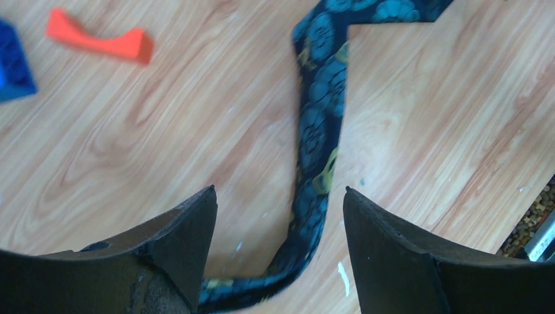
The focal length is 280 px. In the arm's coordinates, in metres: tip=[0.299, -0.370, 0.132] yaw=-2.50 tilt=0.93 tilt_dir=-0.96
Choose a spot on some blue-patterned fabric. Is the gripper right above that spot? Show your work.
Blue-patterned fabric: pixel (228, 294)
Going straight down, the gripper lands at: (274, 182)
Error right in the picture ≈ -0.039 m
Error up in the picture ≈ -0.098 m
Picture right, in the arm's axes = (cos(yaw), sin(yaw)) = (cos(-2.50), sin(-2.50)) = (-0.801, -0.598)
Picture up, in the arm's axes = (-sin(yaw), cos(yaw)) = (0.598, -0.801)
Move = error right × picture right + error up × picture up = -0.039 × (-0.801, -0.598) + (-0.098) × (0.598, -0.801) = (-0.027, 0.102) m
Target = tip + move = (0.299, -0.370) + (-0.027, 0.102) = (0.272, -0.268) m
Distance to move = √((-0.027)² + 0.102²) = 0.106 m
Lined up (within 0.02 m)? 0.106 ≥ 0.02, so no
